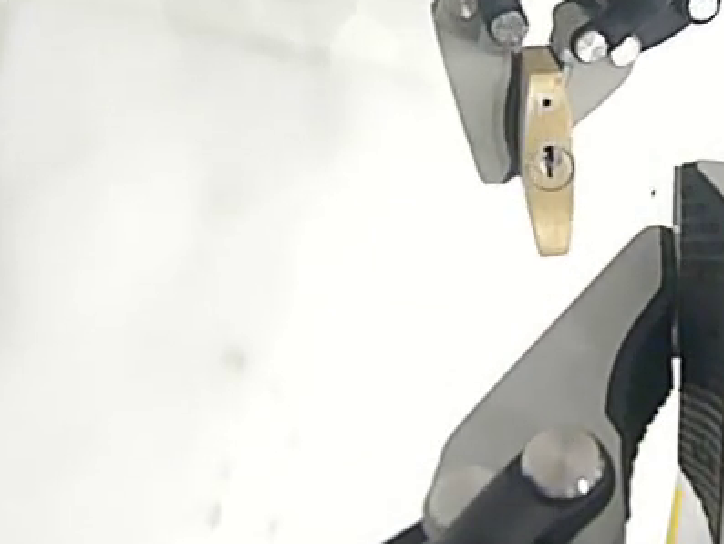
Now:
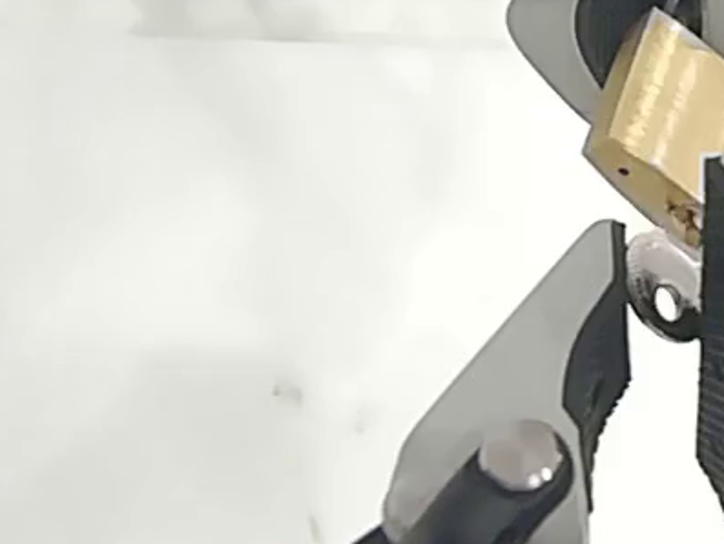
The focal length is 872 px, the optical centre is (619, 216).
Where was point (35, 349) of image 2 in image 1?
[52, 298]
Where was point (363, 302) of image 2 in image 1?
[311, 297]
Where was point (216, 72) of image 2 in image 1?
[249, 80]
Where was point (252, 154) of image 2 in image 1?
[260, 157]
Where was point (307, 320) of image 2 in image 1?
[265, 305]
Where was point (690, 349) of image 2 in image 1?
hidden
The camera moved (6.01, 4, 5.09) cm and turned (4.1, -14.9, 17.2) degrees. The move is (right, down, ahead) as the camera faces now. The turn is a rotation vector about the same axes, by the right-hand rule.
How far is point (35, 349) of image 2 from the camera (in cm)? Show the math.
Match in image 1: (52, 298)
Lens distortion: too large to triangulate
Depth ≈ 18.8 cm
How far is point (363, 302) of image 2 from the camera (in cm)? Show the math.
Match in image 1: (311, 297)
Lens distortion: small
With the camera's turn undone = (311, 297) rotated by (-4.1, 14.9, -17.2) degrees = (589, 406)
Disparity in x = 589 - 363 = 226 px
Pixels from centre = 589 - 619 = -30 px
Depth = (focal length * move right - pixels from centre * move ahead) / disparity = (872 * 6.01 - (-30) * 5.09) / 226 = (5240.72 - (-152.7)) / 226 = 5393.42 / 226 = 23.9 cm
